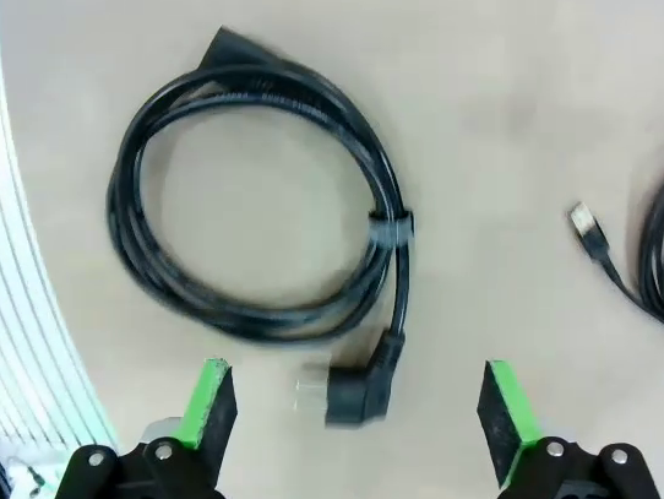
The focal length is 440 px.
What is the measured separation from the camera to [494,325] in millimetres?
245

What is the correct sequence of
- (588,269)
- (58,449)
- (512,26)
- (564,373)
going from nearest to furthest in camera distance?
(512,26) < (588,269) < (564,373) < (58,449)

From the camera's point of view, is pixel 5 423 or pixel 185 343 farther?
pixel 5 423

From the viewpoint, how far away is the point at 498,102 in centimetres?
19.8

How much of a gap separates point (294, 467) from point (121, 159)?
23.2 cm

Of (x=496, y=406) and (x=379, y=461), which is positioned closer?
(x=496, y=406)

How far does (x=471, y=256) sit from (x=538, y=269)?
0.042m

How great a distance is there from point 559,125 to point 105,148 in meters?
0.235

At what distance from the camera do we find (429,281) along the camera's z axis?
23.4cm

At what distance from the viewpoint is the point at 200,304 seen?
23.5 centimetres

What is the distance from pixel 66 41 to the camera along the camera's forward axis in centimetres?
18.5

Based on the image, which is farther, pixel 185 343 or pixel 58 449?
pixel 58 449

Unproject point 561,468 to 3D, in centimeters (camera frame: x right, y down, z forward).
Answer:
(5.1, 4.8, 8.1)

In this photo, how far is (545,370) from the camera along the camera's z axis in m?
0.258

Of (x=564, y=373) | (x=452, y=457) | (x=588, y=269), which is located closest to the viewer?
(x=588, y=269)

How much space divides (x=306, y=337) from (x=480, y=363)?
10.8 cm

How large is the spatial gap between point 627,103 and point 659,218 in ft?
0.226

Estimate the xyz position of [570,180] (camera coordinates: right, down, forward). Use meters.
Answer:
(0.127, -0.037, 0.212)

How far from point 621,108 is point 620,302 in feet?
0.399

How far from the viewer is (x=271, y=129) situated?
0.206 metres

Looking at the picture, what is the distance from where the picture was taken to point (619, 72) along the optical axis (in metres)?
0.188

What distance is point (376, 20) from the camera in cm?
18.5

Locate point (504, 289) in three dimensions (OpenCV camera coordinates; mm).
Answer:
(97, 22, 236)
